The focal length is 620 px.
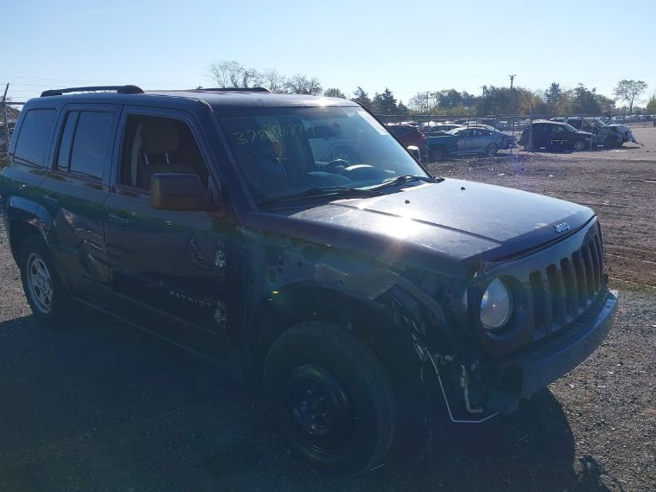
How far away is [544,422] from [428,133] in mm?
27219

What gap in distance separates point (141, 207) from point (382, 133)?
2.00 meters

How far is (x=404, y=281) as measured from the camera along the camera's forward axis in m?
2.93

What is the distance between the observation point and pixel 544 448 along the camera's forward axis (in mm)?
3684

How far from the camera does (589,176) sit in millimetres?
17804

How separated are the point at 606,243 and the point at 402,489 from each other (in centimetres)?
662

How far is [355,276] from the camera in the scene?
3088mm

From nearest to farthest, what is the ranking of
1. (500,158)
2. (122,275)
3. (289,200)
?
(289,200) → (122,275) → (500,158)

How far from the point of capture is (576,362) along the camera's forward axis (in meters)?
3.24

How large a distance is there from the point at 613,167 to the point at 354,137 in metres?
18.8

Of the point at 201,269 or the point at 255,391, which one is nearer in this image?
the point at 201,269

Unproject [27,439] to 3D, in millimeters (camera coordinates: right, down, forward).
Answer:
(-1940, 1249, 3969)

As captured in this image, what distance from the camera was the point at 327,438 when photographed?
337 cm

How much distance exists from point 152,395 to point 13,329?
2260mm

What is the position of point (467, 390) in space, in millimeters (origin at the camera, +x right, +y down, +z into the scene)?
(654, 678, 2877)

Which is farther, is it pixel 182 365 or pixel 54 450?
pixel 182 365

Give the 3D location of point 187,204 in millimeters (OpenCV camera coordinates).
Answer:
(-805, -238, 3555)

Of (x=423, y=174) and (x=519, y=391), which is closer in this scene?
(x=519, y=391)

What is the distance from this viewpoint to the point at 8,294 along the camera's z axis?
7.11m

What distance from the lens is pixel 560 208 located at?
3901 mm

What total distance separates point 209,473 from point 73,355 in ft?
7.62

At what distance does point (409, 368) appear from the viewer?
301 cm

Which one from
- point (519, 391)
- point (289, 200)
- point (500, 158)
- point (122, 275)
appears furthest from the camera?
point (500, 158)
